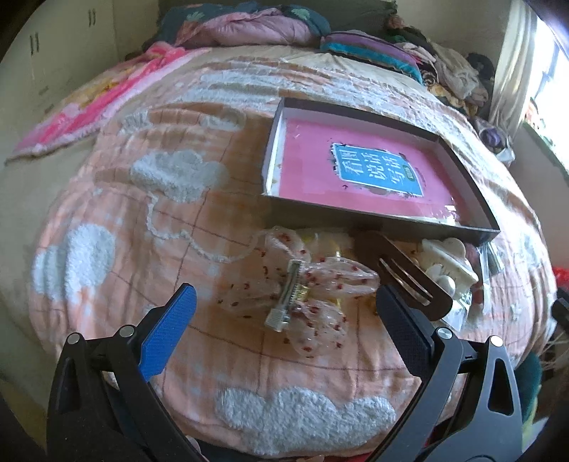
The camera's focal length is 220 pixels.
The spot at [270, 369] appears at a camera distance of 14 cm.
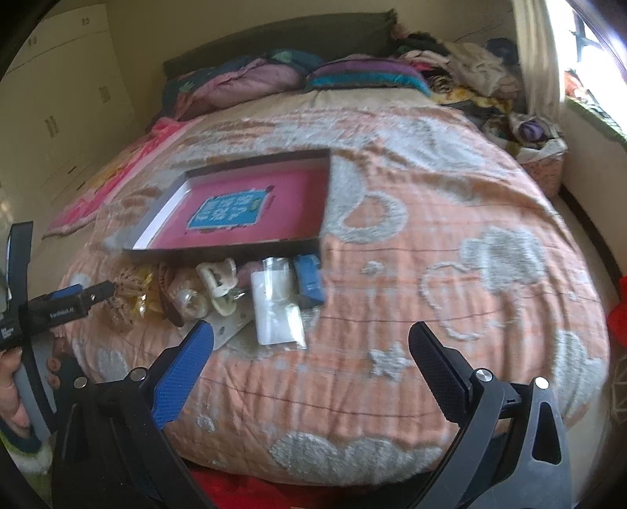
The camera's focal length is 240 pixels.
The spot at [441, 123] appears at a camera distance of 52 cm.
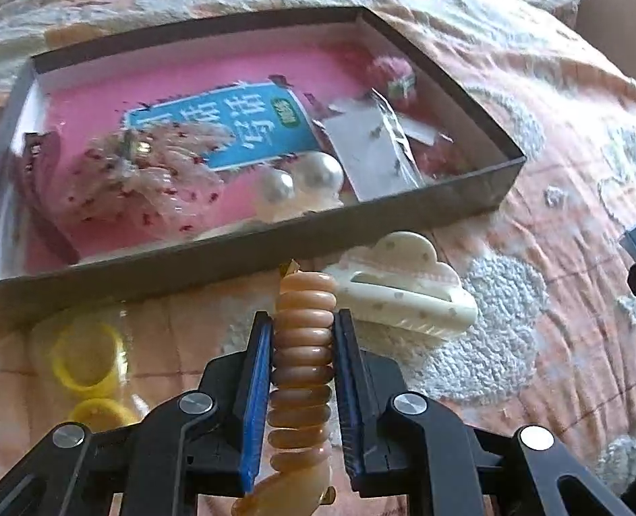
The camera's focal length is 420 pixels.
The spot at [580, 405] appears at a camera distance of 18 cm.
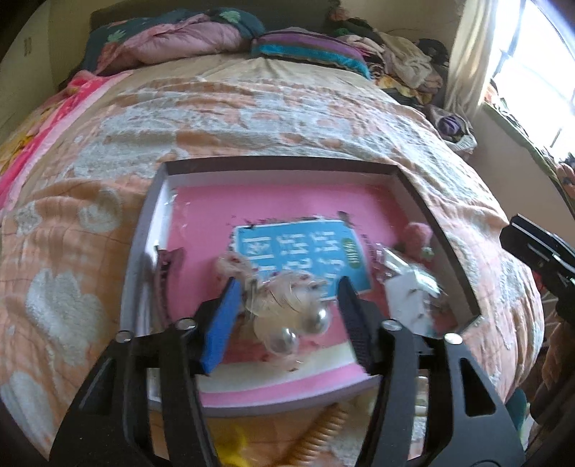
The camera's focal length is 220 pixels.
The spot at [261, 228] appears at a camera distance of 22 cm.
